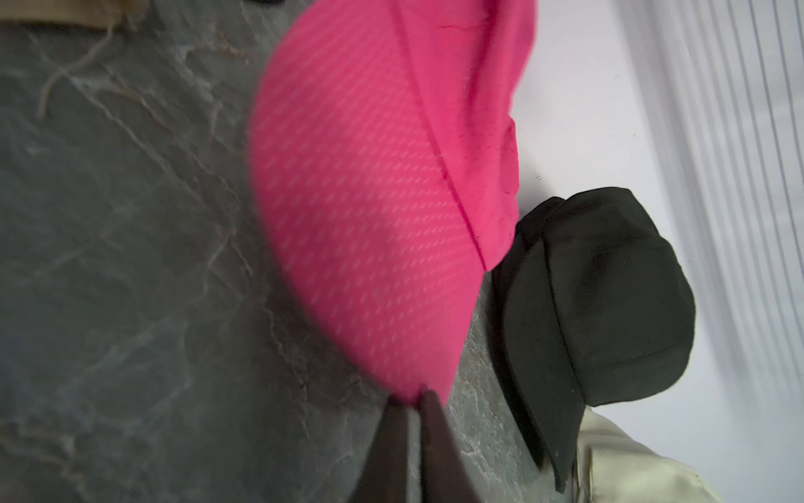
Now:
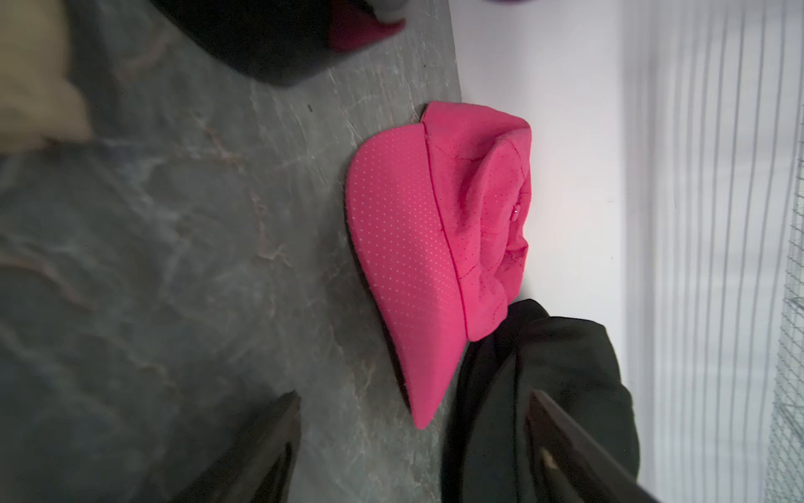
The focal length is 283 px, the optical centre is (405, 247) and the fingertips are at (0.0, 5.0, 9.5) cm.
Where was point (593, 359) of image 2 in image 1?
[619, 217]
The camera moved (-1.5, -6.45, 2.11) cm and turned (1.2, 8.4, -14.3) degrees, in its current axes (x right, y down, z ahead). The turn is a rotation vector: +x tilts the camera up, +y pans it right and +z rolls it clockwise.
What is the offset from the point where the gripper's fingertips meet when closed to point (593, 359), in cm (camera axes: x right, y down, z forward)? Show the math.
Match in image 1: (619, 217)
Lens distortion: small, but non-square pixels can throw off triangulation
Estimated depth ≈ 23.3 cm
Right of the camera ≈ 15.5 cm
Down from the camera ≈ 8.6 cm
Offset = (right, down, depth) − fingertips = (15.5, 8.6, 23.3) − (0.0, 5.0, 9.5) = (15.5, 3.6, 13.8) cm
Between the fingers? no
